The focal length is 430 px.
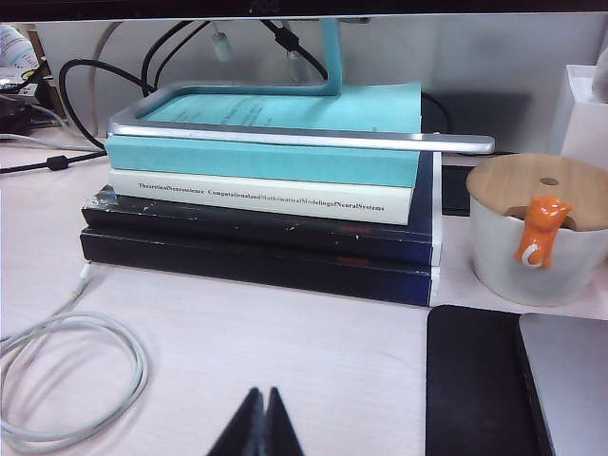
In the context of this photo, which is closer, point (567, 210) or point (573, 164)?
point (567, 210)

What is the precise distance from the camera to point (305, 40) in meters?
0.474

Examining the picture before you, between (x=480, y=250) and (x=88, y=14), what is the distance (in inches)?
14.70

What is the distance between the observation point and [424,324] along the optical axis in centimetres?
30.6

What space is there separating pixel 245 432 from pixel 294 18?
1.069ft

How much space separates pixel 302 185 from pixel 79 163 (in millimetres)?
372

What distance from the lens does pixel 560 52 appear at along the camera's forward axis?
45.1 cm

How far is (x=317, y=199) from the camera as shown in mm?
335

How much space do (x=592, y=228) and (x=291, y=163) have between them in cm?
20.6

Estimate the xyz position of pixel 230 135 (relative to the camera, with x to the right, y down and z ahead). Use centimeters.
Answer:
(-6.4, -7.4, 34.9)

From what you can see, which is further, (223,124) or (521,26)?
(521,26)

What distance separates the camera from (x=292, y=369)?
275 millimetres

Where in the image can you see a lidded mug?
(537,229)

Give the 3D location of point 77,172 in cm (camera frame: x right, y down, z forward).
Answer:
(-29.0, -6.8, 54.3)

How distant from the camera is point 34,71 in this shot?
2.243ft

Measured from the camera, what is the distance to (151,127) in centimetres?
36.4

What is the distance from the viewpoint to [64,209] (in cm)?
46.2

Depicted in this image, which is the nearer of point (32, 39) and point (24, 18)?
point (24, 18)
